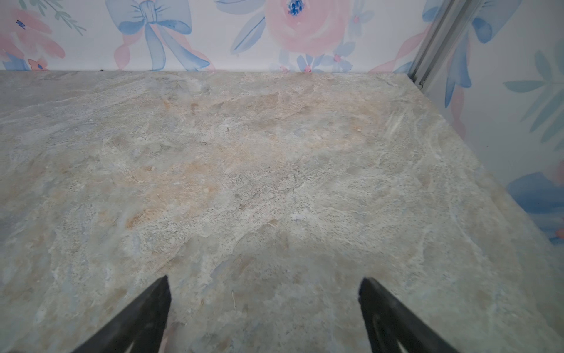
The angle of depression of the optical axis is 50 degrees.
